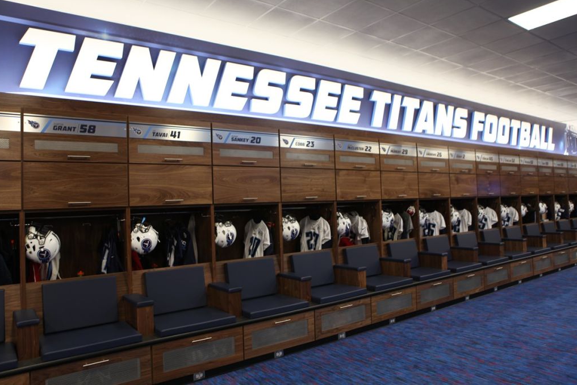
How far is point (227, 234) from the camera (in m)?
4.30
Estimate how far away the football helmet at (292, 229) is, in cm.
480.9
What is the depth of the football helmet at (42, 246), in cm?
338.5
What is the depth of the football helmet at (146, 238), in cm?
384.8
